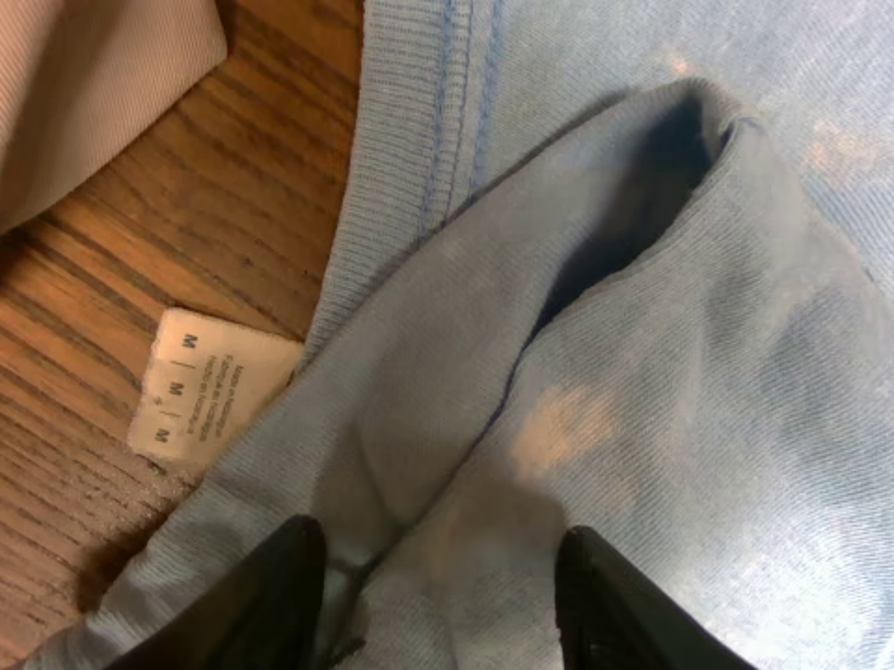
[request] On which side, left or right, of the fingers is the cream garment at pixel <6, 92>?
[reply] The answer is left.
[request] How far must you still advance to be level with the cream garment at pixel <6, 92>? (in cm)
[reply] 0.6 centimeters along the approach axis.
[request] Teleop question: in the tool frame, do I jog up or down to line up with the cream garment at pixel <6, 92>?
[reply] Shift up.
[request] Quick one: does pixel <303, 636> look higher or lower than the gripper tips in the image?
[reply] Pixel <303, 636> is lower in the image.
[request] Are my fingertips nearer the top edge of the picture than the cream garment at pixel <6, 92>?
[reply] No.
